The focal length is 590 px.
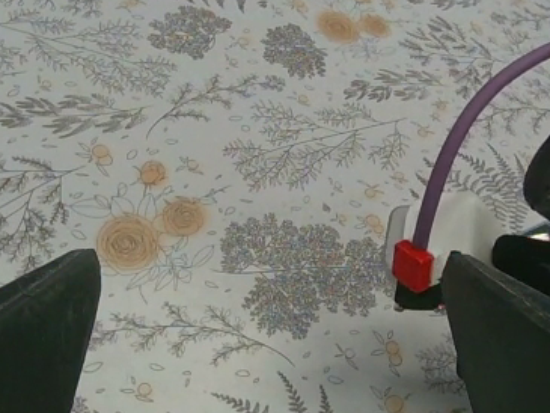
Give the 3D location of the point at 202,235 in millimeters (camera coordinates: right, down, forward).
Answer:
(-48, 20, 397)

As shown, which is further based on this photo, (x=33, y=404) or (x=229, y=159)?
(x=229, y=159)

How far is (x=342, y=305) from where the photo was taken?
0.401m

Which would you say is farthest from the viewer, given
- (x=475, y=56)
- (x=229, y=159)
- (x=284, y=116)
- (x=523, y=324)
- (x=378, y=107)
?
(x=475, y=56)

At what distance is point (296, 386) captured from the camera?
0.365m

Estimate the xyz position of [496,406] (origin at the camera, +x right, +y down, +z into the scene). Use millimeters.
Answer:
(44, 39, 117)

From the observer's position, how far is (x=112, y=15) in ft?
1.541

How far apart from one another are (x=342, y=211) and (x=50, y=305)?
1.099 feet

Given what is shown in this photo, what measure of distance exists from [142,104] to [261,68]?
0.108 metres

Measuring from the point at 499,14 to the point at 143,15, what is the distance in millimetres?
379

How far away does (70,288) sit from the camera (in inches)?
5.10

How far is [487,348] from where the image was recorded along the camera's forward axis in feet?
0.397

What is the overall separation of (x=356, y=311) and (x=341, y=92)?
19.3cm

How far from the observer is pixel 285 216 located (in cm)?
42.3

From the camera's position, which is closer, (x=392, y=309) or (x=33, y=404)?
(x=33, y=404)

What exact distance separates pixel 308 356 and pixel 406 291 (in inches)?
4.42

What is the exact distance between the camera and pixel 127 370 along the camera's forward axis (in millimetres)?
342

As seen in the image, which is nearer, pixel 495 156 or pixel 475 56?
pixel 495 156

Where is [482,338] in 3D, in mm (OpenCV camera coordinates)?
(44, 28, 124)

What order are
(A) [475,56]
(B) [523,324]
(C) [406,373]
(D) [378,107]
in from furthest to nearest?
(A) [475,56]
(D) [378,107]
(C) [406,373]
(B) [523,324]

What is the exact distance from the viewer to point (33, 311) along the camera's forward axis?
0.110 metres

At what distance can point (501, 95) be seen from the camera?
556 mm

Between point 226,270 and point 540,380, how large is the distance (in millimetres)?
303
